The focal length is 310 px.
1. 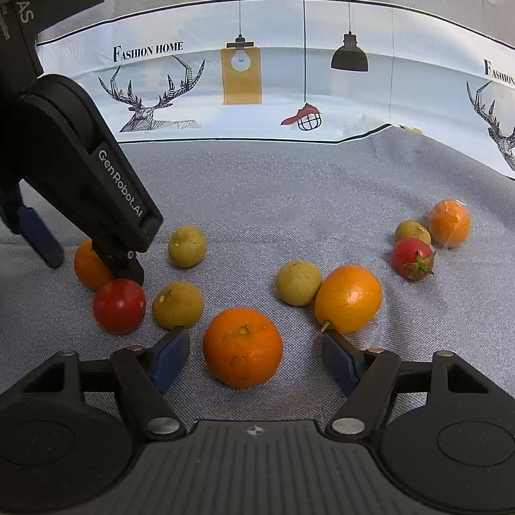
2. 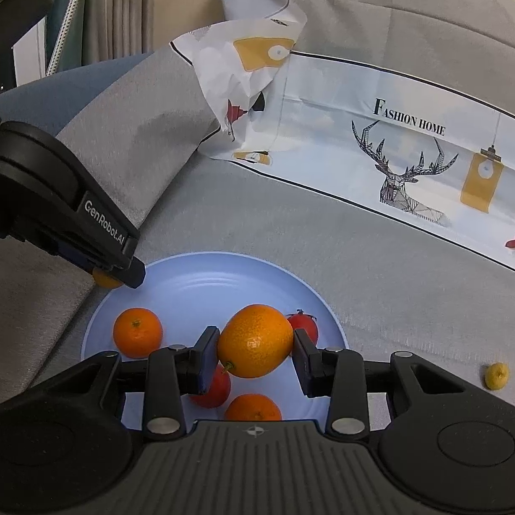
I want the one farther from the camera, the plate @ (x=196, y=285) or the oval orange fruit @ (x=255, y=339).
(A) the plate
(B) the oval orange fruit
(A) the plate
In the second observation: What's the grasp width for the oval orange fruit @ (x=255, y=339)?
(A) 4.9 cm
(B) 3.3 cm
(B) 3.3 cm
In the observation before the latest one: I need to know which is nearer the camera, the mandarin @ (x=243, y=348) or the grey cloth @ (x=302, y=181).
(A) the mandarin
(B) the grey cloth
(A) the mandarin
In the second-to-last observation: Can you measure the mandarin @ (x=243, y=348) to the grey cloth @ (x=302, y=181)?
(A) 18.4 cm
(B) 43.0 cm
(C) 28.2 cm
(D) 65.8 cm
(A) 18.4 cm
